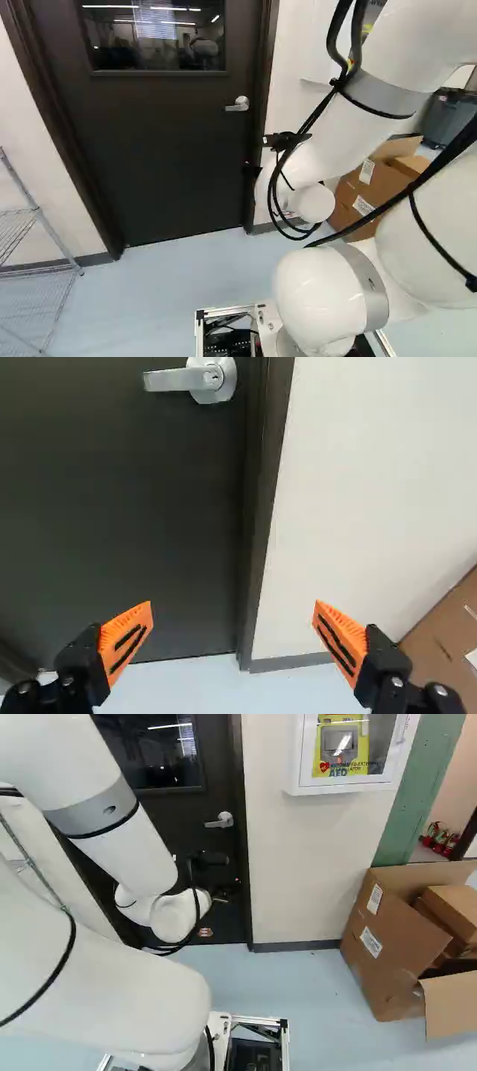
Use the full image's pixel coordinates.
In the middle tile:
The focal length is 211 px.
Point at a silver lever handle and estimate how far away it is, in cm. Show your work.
Pixel: (181, 379)
Edge pixels: (143, 382), (237, 368)
Span in the image = sqrt((237 - 143)^2 + (382 - 368)^2) = 95 px
Real span: about 14.8 cm
Depth = focal length * real span / span in the image = 211 * 14.8 / 95 = 32.9 cm
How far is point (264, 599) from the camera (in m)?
0.639
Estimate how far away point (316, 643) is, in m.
0.826
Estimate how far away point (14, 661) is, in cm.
80.2
